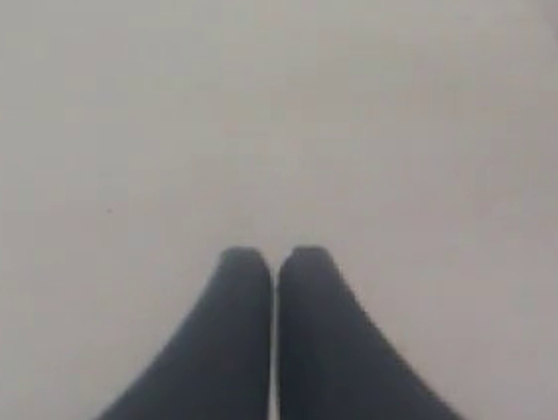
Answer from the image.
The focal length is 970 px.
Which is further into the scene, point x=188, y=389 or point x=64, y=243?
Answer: Probably point x=64, y=243.
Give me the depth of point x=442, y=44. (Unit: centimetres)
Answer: Around 50.0 cm.
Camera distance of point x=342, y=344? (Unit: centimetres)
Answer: Approximately 9.1 cm.
